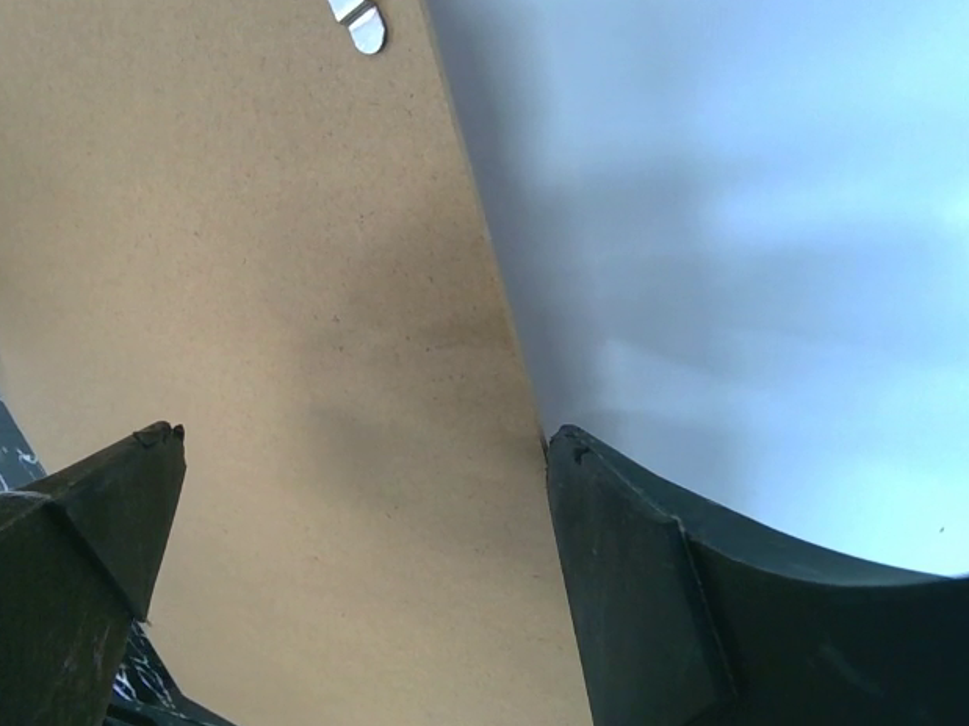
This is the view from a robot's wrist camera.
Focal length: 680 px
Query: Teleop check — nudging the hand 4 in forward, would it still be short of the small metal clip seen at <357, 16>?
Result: no
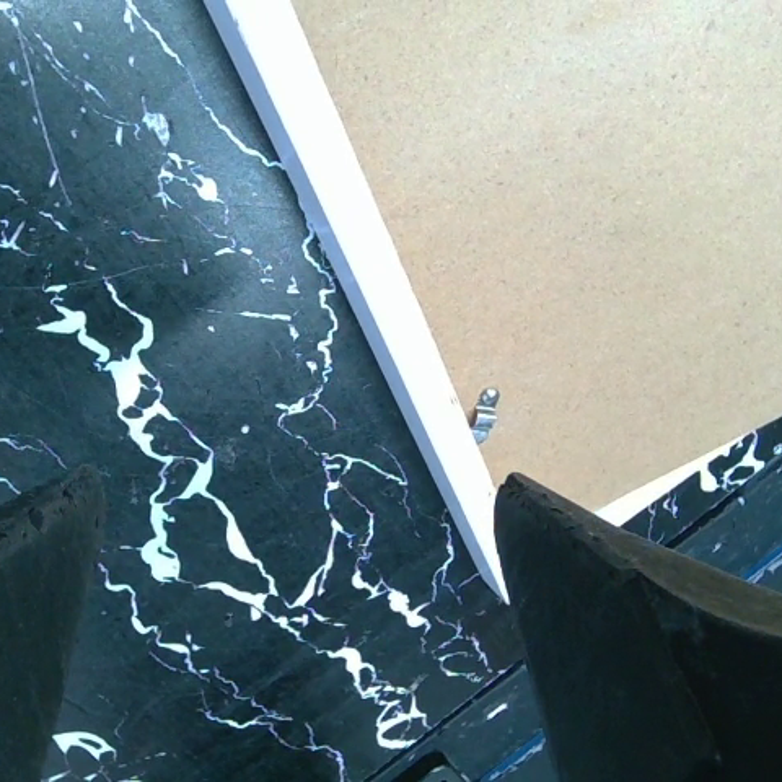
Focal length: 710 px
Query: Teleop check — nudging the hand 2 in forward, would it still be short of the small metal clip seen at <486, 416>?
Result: yes
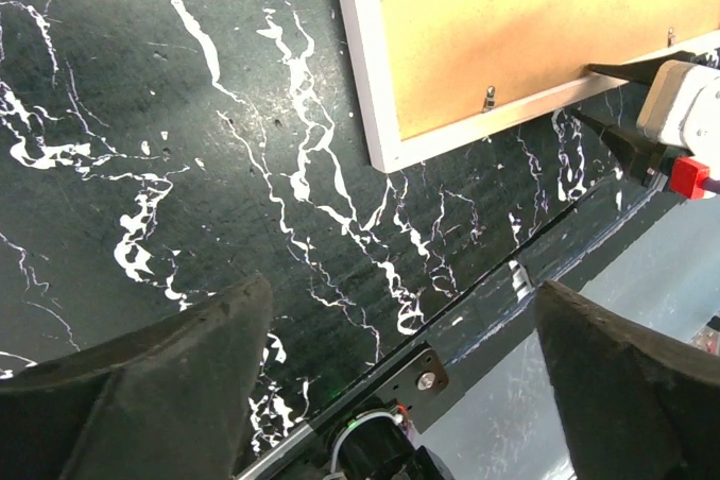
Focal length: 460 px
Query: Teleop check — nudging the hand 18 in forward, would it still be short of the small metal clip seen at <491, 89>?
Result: no
